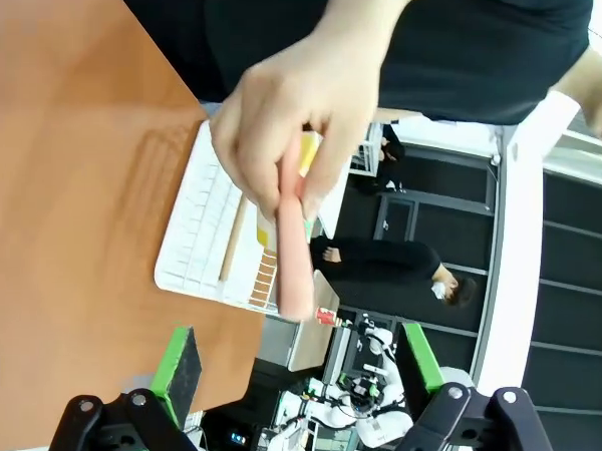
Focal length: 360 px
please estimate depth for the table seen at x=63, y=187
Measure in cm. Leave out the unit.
36.2

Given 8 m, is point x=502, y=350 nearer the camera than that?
yep

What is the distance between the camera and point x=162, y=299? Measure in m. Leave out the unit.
0.594

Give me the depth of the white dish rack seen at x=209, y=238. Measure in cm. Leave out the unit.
71.5

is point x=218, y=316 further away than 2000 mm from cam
nope

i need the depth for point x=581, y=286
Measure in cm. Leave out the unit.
415.4

